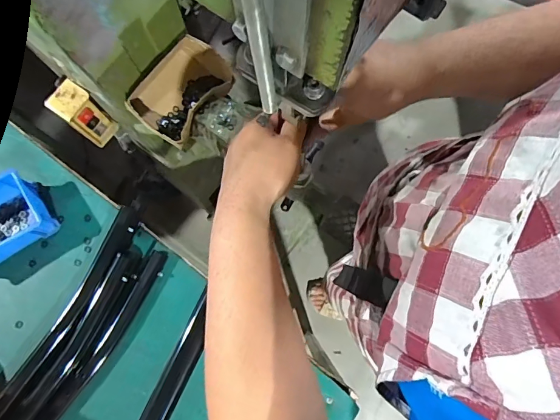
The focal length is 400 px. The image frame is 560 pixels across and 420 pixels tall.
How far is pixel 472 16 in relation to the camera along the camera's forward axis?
150.8 cm

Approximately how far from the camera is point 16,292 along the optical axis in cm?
58.8

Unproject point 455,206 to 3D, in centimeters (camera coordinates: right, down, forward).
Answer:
(10.9, -0.2, 24.4)

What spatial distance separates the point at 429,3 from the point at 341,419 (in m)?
0.490

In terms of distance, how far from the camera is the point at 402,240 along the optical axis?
0.368 meters

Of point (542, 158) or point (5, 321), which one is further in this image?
point (5, 321)

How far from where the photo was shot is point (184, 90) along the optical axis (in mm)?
605

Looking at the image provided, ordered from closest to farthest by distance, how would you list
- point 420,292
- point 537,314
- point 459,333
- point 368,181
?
point 537,314 < point 459,333 < point 420,292 < point 368,181

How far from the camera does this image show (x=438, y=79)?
33.8 cm

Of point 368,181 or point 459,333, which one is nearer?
point 459,333

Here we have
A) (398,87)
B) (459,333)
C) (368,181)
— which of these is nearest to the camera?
(459,333)

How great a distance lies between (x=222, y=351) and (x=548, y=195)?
216 millimetres

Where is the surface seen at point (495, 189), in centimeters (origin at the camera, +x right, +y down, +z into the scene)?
(12.3, -1.2, 22.5)

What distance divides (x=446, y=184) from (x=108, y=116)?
0.521 meters

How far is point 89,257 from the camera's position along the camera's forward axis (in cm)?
59.1

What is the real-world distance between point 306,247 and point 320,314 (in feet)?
0.762

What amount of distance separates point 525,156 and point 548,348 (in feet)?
0.357

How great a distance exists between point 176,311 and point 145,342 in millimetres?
68

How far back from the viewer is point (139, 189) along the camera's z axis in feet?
4.704

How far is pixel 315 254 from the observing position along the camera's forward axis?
1.389m

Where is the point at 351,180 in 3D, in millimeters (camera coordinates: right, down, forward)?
(243, -100, 1345)

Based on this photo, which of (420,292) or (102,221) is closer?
(420,292)

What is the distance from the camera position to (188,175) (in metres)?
1.071
